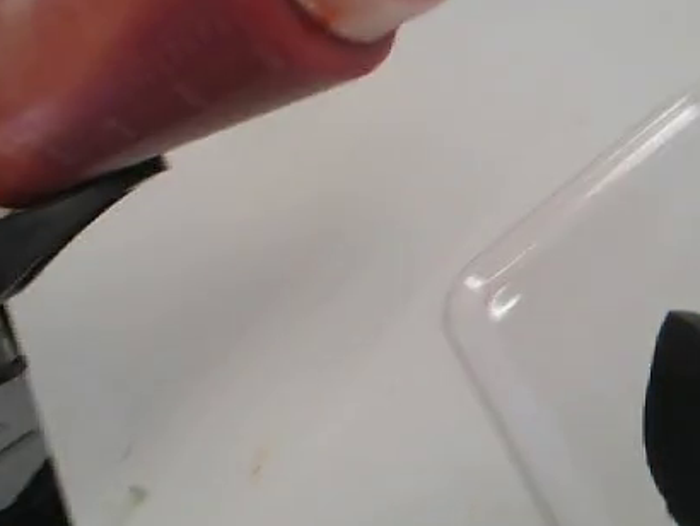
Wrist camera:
<question>What is the distance between the camera and point <649, 318> (millimetres)? Tell me briefly.</question>
<answer>Point <649, 318> sits about 376 millimeters away.</answer>
<question>Calculate the distance from point <589, 506> to point <564, 318>. Give it in millimetres. Tell me briefly.</question>
<answer>About 87 millimeters apart.</answer>
<question>1000 millimeters: is point <564, 318> farther than that from the camera?</question>
<answer>No</answer>
<question>Is point <589, 506> farther from the camera than point <577, 171>?</question>
<answer>No</answer>
<question>what depth is point <251, 402> at
Give it in millimetres. Tell me briefly.</question>
<answer>It's roughly 523 millimeters from the lens.</answer>
<question>I want to know how far point <272, 190> is from the camera. Give it in millimetres. Tell me briefly.</question>
<answer>I'd say 640 millimeters.</answer>
<question>For this image, determine the depth of point <253, 450>. Give it in millimetres. Tell me briefly.</question>
<answer>It's about 499 millimeters away.</answer>
